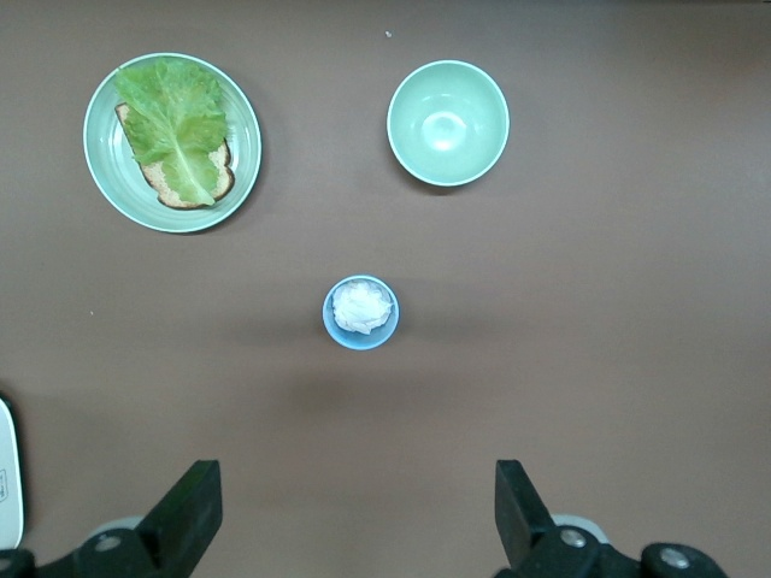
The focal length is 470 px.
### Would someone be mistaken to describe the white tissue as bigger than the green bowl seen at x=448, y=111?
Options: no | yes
yes

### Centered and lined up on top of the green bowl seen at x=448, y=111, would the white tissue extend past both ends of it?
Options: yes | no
no

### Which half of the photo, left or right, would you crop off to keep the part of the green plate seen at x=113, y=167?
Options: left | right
right

